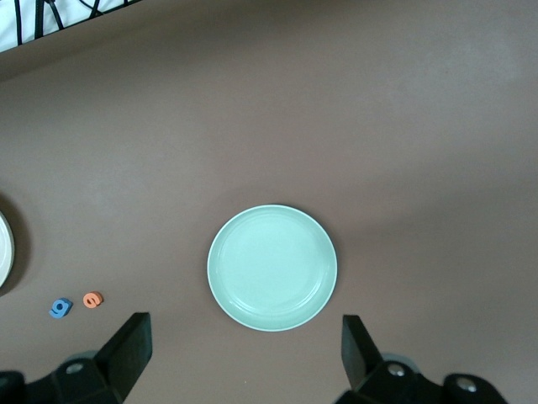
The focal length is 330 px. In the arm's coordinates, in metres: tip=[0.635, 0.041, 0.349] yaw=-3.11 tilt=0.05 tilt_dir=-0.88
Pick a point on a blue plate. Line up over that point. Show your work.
Blue plate: pixel (271, 261)
Where the gripper would land: (269, 225)
Gap right in the picture: about 0.003 m
Gap up in the picture: about -0.058 m
Picture right, in the arm's axes = (cos(yaw), sin(yaw)) = (cos(-3.11), sin(-3.11)) = (-1.000, -0.032)
Picture up, in the arm's axes = (-sin(yaw), cos(yaw)) = (0.032, -1.000)
Move = gap right * picture right + gap up * picture up = 0.003 * (-1.000, -0.032) + (-0.058) * (0.032, -1.000) = (-0.005, 0.058) m
New position = tip + move = (0.635, 0.041) + (-0.005, 0.058) = (0.630, 0.099) m
Length of the move = sqrt((-0.005)^2 + 0.058^2) = 0.058 m
Lined up already (within 0.02 m)? 0.058 >= 0.02, so no
